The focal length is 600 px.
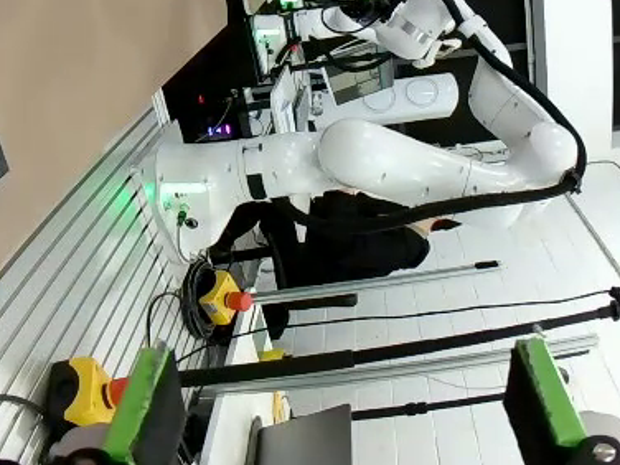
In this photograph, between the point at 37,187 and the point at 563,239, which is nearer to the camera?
the point at 37,187

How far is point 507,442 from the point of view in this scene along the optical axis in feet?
9.414

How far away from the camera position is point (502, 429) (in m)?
2.957

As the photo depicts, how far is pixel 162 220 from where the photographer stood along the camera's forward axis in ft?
3.125

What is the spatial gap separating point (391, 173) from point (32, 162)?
61.1 centimetres

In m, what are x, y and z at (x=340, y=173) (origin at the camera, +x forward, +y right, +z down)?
(0.936, 0.048, -0.092)

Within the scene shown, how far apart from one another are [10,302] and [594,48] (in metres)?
4.990

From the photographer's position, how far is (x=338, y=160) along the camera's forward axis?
0.925 meters

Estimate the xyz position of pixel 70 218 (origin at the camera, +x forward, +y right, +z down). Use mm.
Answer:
(710, -301, -14)

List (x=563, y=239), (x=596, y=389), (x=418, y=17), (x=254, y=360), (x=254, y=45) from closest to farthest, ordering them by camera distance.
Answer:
1. (x=418, y=17)
2. (x=254, y=360)
3. (x=254, y=45)
4. (x=596, y=389)
5. (x=563, y=239)

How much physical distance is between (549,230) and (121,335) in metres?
4.063

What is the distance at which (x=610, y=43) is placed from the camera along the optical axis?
4.408 metres

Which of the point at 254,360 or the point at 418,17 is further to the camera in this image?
the point at 254,360

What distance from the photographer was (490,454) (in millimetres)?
2836

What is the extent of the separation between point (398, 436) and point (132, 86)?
2869 mm

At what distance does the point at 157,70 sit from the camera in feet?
2.218

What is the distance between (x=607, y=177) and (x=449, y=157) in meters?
4.400

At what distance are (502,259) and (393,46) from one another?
3.275 meters

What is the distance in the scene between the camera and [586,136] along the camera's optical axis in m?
4.869

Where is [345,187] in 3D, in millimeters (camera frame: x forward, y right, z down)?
(1011, 60, -77)

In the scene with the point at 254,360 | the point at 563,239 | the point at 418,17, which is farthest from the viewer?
the point at 563,239

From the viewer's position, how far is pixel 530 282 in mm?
3850

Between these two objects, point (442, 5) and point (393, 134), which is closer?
point (393, 134)
